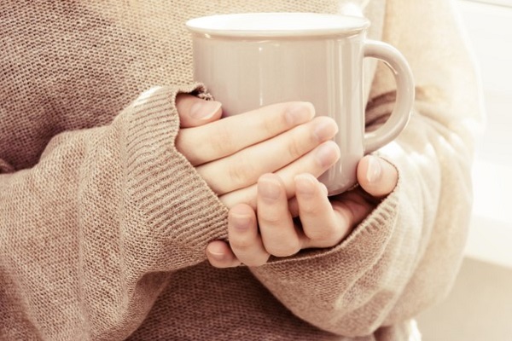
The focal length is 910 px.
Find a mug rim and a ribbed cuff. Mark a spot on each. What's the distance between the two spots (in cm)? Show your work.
Mug rim: at (279, 29), depth ≈ 41.5 cm
Ribbed cuff: at (169, 173), depth ≈ 45.0 cm
Difference in the image plane ≈ 8.5 cm
Depth difference = 45.0 - 41.5 = 3.5 cm
Straight-line distance = √(difference in the image plane² + depth difference²) = √(8.5² + 3.5²) = 9.2 cm
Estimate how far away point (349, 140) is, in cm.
44.5
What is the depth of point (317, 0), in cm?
57.6
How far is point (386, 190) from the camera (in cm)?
48.3
